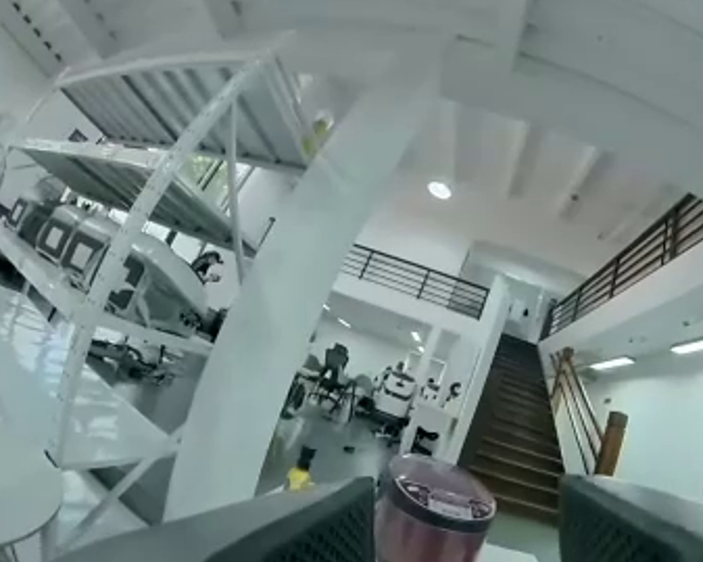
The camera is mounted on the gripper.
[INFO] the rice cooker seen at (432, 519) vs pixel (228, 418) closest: The rice cooker seen at (432, 519)
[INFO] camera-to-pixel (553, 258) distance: 6.38 m
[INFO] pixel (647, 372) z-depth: 3.03 m
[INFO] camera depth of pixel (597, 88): 1.17 m
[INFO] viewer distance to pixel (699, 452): 1.55 m
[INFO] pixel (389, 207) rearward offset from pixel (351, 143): 6.75 m
